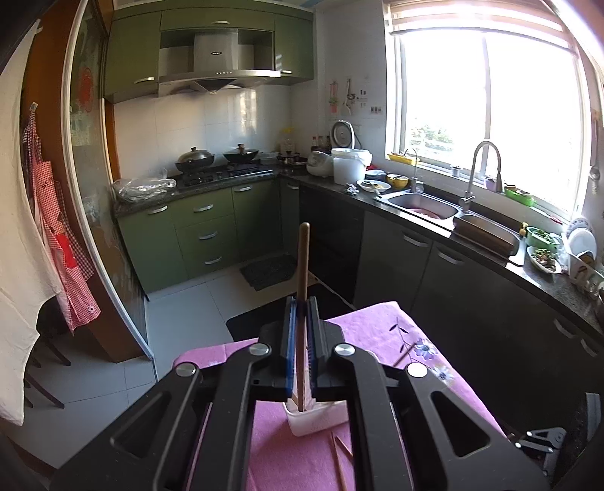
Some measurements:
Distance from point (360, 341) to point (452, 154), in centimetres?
~139 centimetres
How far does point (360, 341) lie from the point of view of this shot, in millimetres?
~502 millimetres
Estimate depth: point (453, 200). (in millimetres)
~1164 millimetres
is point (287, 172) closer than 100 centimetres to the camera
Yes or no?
No
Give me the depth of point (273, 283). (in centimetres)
~183 centimetres
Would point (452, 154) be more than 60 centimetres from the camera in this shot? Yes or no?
Yes
